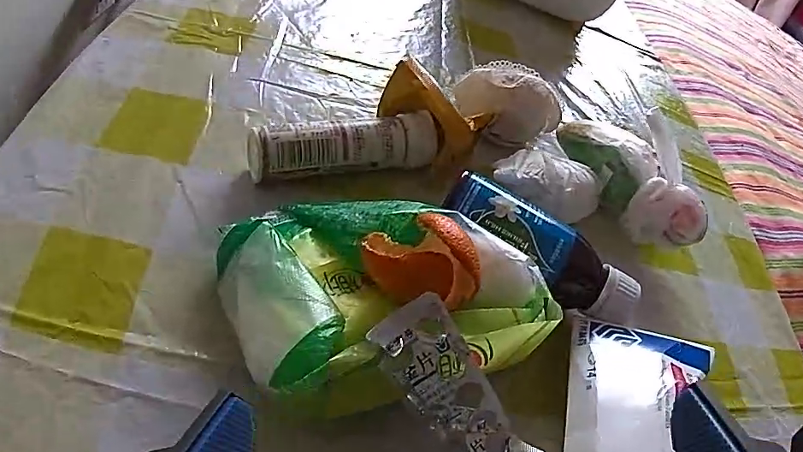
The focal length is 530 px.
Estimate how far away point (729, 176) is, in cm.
52.2
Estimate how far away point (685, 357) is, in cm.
24.1
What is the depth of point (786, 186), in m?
0.545
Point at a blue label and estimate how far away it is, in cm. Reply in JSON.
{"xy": [478, 199], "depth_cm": 25.2}
